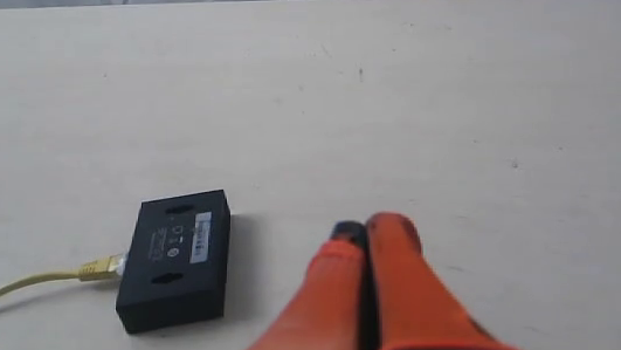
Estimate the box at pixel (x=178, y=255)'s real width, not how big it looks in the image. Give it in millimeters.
I'd say 57 mm.
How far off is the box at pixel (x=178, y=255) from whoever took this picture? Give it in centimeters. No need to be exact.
Roughly 33 cm from the viewpoint.
